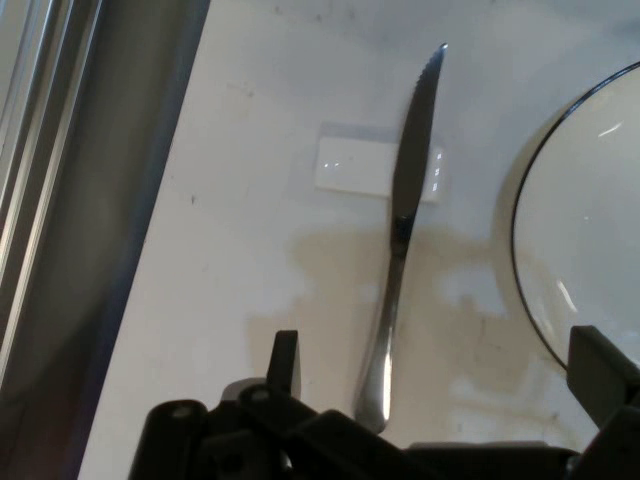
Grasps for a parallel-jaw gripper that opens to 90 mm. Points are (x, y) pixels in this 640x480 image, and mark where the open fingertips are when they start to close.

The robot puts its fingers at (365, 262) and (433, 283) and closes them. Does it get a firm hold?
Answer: No

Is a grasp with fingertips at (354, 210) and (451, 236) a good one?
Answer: Yes

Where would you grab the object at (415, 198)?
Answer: [[383, 171], [454, 184]]

